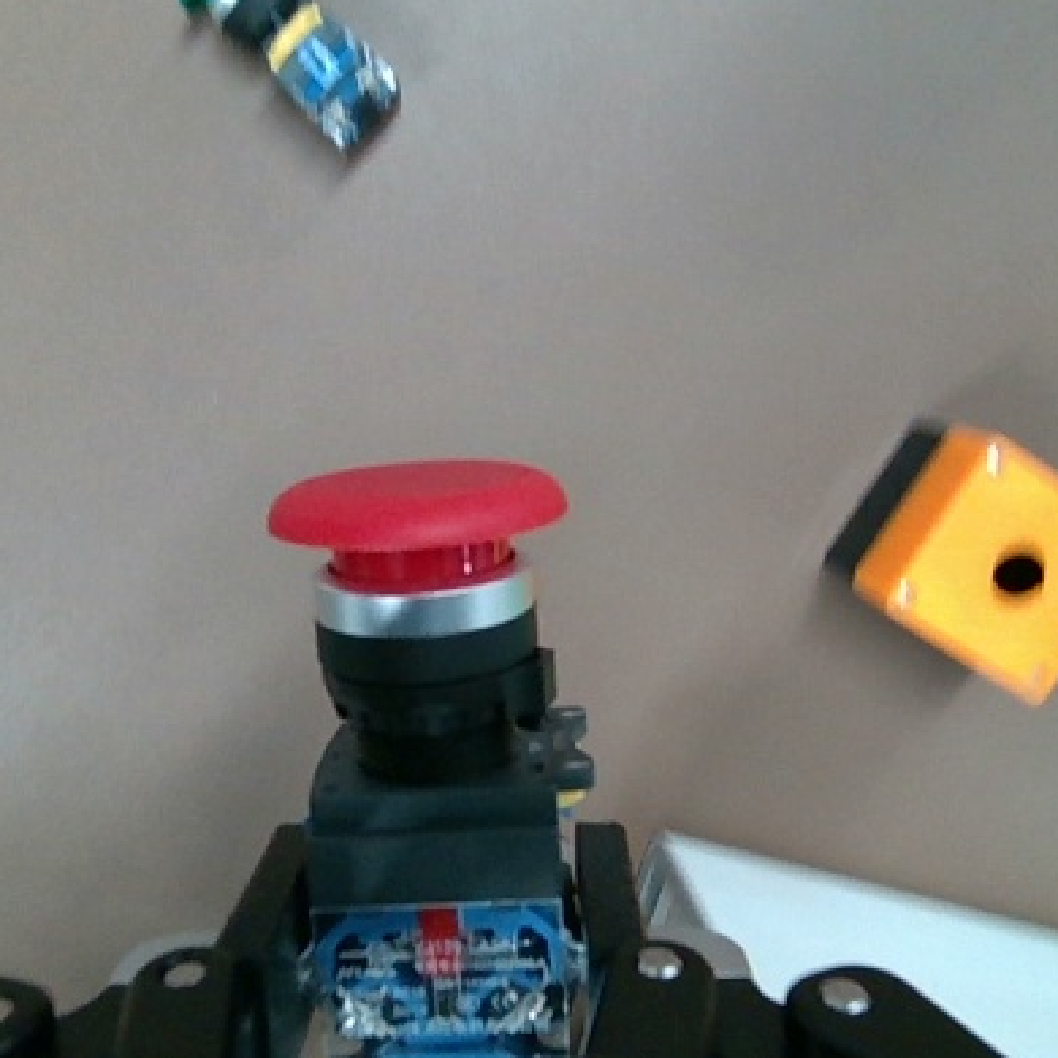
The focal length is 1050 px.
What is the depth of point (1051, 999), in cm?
41.7
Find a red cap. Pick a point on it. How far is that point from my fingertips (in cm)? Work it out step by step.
Where the fingertips would meet: pixel (447, 877), depth ~ 16.4 cm
Red cap: pixel (429, 524), depth ~ 13.2 cm
Ahead = object depth - fingertip depth = 13.2 - 16.4 = -3.2 cm
Right of the fingertips ~ 0.0 cm
Down from the fingertips ~ -5.6 cm
Distance = sqrt(ahead**2 + right**2 + down**2) = sqrt((-3.2)**2 + 0.0**2 + (-5.6)**2) = 6.4 cm
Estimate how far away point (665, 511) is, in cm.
43.6
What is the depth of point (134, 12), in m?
0.380
